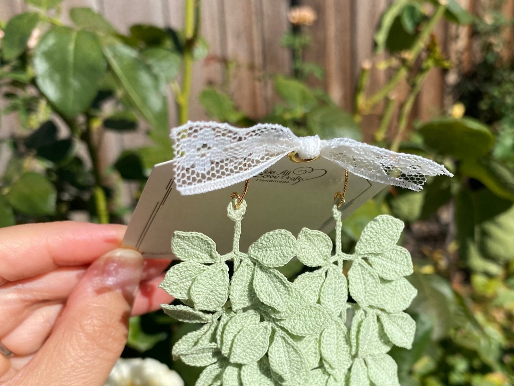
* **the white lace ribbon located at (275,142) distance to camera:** 8.5 inches.
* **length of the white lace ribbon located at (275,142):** 3.6 inches.
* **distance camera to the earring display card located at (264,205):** 10.1 inches.
